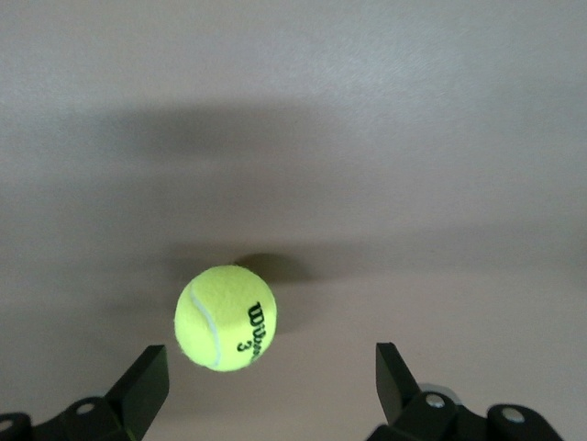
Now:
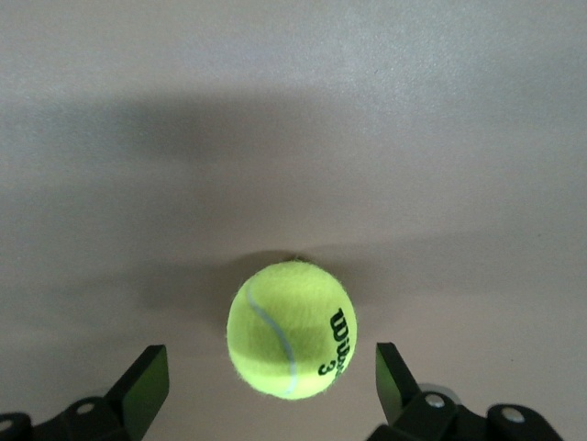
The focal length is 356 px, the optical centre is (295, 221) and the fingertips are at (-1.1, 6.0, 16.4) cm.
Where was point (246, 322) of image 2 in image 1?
[185, 311]
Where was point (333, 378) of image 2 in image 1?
[252, 355]
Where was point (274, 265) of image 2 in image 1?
[216, 267]
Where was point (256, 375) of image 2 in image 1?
[193, 350]
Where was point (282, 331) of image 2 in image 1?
[210, 318]
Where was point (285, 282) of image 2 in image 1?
[217, 280]
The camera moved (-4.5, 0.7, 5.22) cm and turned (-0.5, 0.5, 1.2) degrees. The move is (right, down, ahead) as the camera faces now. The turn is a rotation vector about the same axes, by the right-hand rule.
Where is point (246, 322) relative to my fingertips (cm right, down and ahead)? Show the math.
Match in image 1: (185, 311)
Lens distortion: small
Corrected for the turn = (185, 311) rotated by (0.5, -0.5, -1.2) degrees = (184, 310)
Disparity in x = 184 - 246 = -62 px
Pixels from centre = 184 - 295 = -111 px
Depth = (focal length * move right - pixels from centre * move ahead) / disparity = (356 * (-4.5) - (-111) * 5.22) / (-62) = (-1602 - (-579.42)) / (-62) = -1022.58 / (-62) = 16.5 cm
Right of the camera = (x - centre x) * depth / focal length = (246 - 295) * 16.5 / 356 = -2.3 cm
Down from the camera = (y - centre y) * depth / focal length = (322 - 221) * 16.5 / 356 = 4.7 cm
From the fingertips = (right, down, depth) - fingertips = (-2.3, 4.7, 16.5) - (-1.1, 6.0, 16.4) = (-1.2, -1.3, 0.1) cm
Would the fingertips close on that exact spot? maybe
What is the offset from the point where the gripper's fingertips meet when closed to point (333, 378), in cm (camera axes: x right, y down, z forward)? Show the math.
Match in image 1: (252, 355)
Lens distortion: small
Corrected for the turn = (252, 355) rotated by (0.5, -0.5, -1.2) degrees = (252, 353)
Disparity in x = 252 - 333 = -81 px
Pixels from centre = 252 - 295 = -43 px
Depth = (focal length * move right - pixels from centre * move ahead) / disparity = (356 * (-4.5) - (-43) * 5.22) / (-81) = (-1602 - (-224.46)) / (-81) = -1377.54 / (-81) = 17.0 cm
Right of the camera = (x - centre x) * depth / focal length = (333 - 295) * 17.0 / 356 = 1.8 cm
Down from the camera = (y - centre y) * depth / focal length = (378 - 221) * 17.0 / 356 = 7.5 cm
From the fingertips = (right, down, depth) - fingertips = (1.8, 7.5, 17.0) - (-1.1, 6.0, 16.4) = (2.9, 1.5, 0.6) cm
Would the fingertips close on that exact spot? maybe
